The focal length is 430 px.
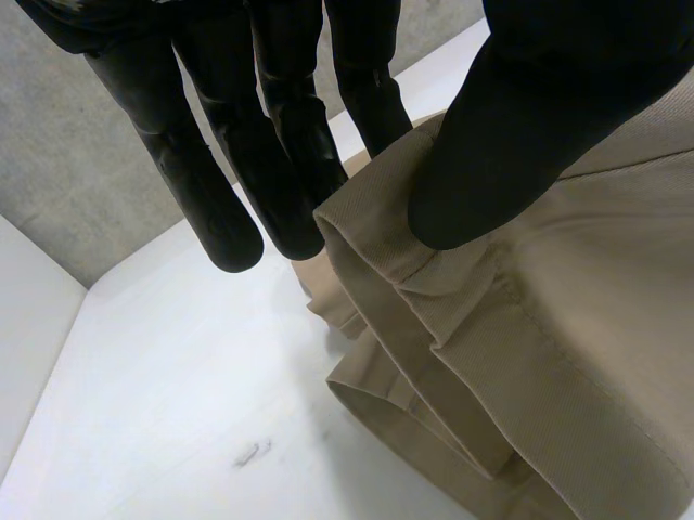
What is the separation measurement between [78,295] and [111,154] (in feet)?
0.766

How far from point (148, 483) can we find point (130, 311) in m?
0.302

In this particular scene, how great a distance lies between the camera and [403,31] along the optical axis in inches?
28.71

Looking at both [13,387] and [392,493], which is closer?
[392,493]

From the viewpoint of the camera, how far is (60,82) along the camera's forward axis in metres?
0.608

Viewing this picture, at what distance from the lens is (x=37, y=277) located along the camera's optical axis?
2.041 feet

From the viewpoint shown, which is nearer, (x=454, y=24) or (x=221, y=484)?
(x=221, y=484)

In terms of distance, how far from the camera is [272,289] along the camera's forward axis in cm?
38.7

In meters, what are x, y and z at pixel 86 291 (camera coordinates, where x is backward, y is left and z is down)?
(-0.710, 0.440, 0.048)

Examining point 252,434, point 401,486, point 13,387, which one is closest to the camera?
point 401,486

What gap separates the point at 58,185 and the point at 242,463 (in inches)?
24.21

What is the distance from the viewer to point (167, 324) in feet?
1.467

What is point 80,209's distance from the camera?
26.92 inches

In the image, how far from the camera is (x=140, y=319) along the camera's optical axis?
49.6cm

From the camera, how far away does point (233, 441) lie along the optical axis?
0.268m

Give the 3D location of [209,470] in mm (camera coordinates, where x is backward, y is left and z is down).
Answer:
(-260, 85, 127)

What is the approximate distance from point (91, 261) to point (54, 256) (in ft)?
0.176

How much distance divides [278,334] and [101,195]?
0.522m

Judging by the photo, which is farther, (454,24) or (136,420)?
(454,24)

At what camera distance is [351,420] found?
0.235m

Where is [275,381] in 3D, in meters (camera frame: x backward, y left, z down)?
(-0.290, 0.049, 0.081)

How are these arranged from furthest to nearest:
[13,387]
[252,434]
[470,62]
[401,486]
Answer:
[470,62] → [13,387] → [252,434] → [401,486]

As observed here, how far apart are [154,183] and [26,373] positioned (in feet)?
1.122
